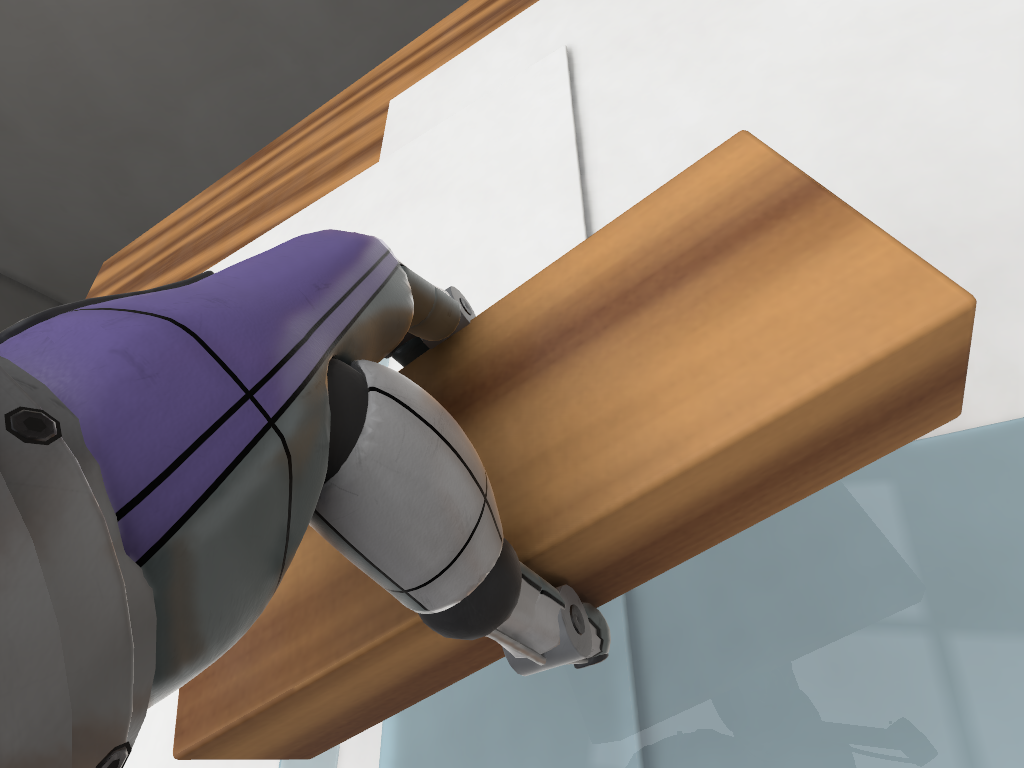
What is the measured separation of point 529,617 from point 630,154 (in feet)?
1.298

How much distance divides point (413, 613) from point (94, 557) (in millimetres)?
97

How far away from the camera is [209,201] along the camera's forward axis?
96.0cm

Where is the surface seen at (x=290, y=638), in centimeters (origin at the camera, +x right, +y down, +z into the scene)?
(-5.9, 6.8, 15.2)

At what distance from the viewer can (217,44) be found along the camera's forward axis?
1.325 metres

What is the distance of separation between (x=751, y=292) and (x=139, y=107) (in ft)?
5.928

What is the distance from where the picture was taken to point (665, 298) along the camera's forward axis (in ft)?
0.464

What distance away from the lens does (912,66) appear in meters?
0.335

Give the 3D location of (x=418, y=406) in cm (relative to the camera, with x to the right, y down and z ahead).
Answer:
(-1.6, 0.4, 9.4)

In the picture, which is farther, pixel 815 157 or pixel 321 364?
pixel 815 157

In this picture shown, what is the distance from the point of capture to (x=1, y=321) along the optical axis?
76.25 inches

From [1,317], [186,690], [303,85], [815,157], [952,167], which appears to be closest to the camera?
[186,690]

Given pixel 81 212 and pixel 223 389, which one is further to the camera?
pixel 81 212

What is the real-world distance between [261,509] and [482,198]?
0.475 m

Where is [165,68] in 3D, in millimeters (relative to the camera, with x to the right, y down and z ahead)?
(-840, -765, 1372)

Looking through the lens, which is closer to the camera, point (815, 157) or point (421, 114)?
point (815, 157)

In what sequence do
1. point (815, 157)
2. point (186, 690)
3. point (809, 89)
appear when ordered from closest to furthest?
point (186, 690), point (815, 157), point (809, 89)

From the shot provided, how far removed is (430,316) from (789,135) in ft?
1.036

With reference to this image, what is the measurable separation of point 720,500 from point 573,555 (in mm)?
37

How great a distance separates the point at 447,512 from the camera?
95 millimetres

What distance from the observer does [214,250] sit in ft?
2.757

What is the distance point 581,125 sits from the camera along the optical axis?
48.4 cm

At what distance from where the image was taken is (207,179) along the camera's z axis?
5.404 feet
